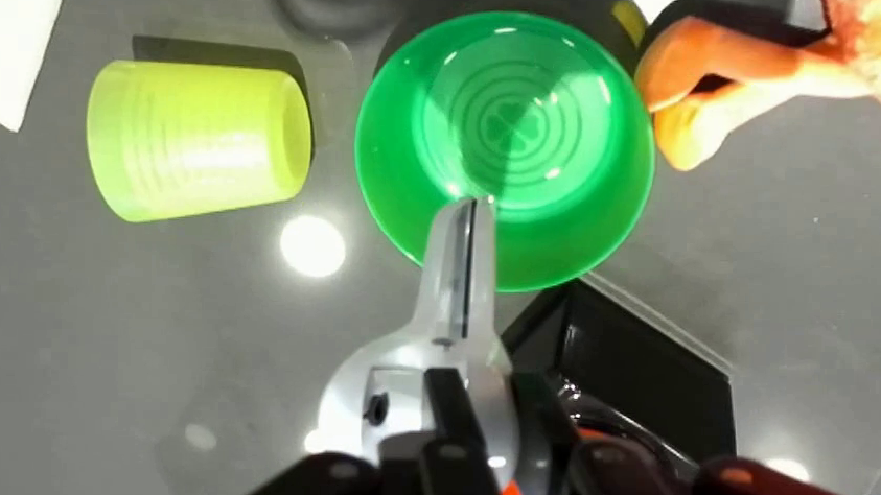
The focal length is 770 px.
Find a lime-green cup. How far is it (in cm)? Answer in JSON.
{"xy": [202, 141], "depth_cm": 33.1}
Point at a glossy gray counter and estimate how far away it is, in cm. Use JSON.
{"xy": [29, 364], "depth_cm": 57.9}
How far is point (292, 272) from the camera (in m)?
0.439
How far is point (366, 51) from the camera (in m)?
0.349
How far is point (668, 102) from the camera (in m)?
0.295
